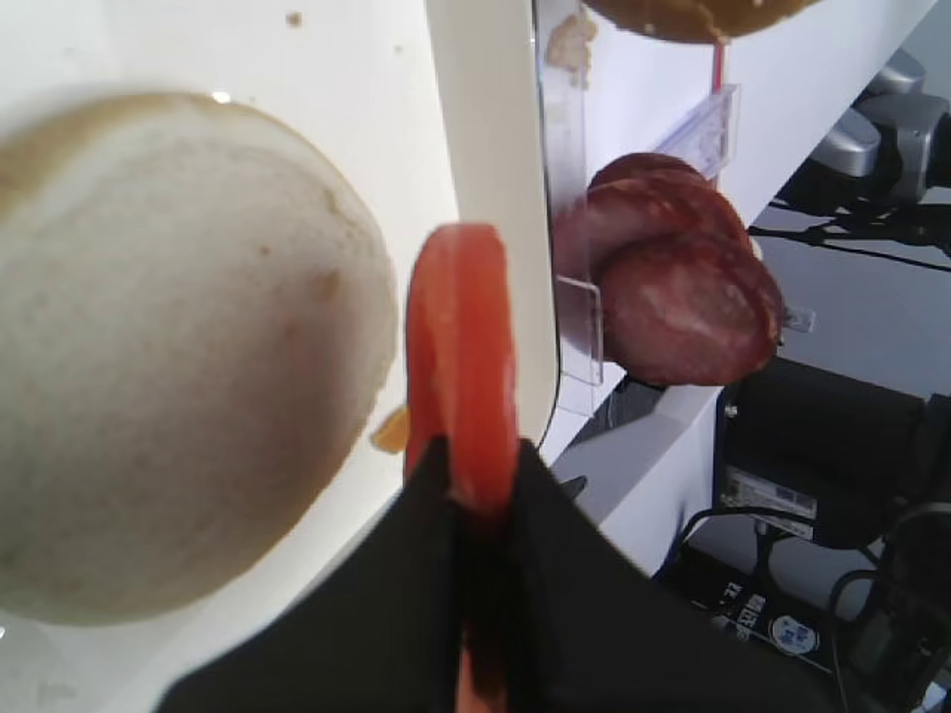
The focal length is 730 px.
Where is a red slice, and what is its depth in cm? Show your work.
Position in the image: (461, 348)
Edge pixels: (461, 504), (464, 224)
Apparent span = √((464 − 461)² + (504 − 224)²) = 280 px
Real span ≈ 3.8 cm
Distance = focal length × real span / apparent span = 730 × 3.8 / 280 = 9.9 cm
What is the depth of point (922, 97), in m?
0.895
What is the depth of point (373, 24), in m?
0.158
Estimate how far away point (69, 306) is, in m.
0.107
